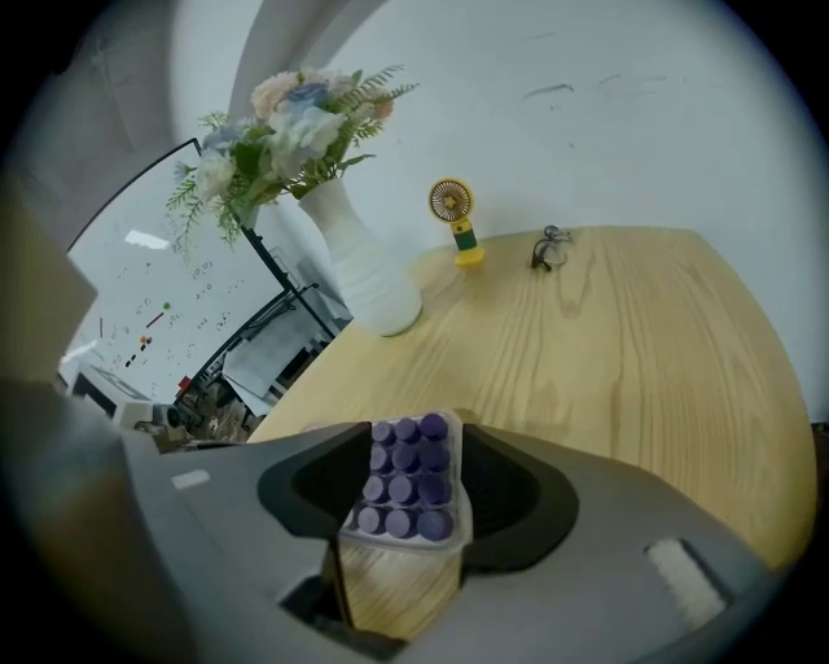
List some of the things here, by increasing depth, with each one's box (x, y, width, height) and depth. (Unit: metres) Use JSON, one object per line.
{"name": "white vase", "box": [299, 179, 123, 157], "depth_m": 0.216}
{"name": "eyeglasses", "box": [531, 226, 42, 46], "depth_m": 0.240}
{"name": "yellow handheld fan", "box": [429, 179, 55, 87], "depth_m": 0.284}

